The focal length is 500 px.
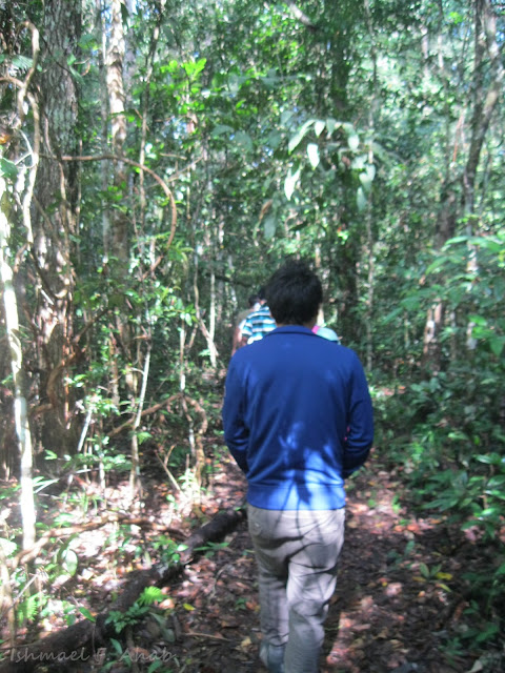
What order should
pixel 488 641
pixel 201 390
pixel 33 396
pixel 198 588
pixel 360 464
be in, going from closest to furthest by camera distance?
pixel 360 464 < pixel 488 641 < pixel 198 588 < pixel 33 396 < pixel 201 390

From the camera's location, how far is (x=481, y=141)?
5.40m

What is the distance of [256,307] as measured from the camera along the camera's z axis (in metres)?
5.95

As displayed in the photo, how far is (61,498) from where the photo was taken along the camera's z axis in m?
3.99

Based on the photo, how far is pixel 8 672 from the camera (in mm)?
2436

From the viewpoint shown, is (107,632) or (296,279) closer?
(296,279)

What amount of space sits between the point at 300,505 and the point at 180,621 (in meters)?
1.69

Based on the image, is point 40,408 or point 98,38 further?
point 98,38

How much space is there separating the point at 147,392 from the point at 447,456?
3.39 meters

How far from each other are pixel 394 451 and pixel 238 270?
5.04m

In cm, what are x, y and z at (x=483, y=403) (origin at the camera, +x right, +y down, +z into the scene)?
(194, 56, 421)

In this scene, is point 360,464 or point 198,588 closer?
point 360,464

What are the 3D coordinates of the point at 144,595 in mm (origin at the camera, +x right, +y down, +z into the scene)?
(-686, 1650, 3189)

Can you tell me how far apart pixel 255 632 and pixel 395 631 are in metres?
0.86

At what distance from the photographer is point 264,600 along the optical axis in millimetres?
2354

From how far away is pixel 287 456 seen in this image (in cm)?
211

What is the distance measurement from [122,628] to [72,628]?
30 centimetres

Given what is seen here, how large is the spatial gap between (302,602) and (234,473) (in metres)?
3.47

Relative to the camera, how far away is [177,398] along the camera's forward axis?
16.0ft

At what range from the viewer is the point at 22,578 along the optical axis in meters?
3.02

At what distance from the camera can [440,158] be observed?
406 inches

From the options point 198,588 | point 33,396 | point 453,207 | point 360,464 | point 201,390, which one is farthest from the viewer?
point 201,390

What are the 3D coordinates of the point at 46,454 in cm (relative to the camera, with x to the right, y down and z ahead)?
(-187, 108, 456)
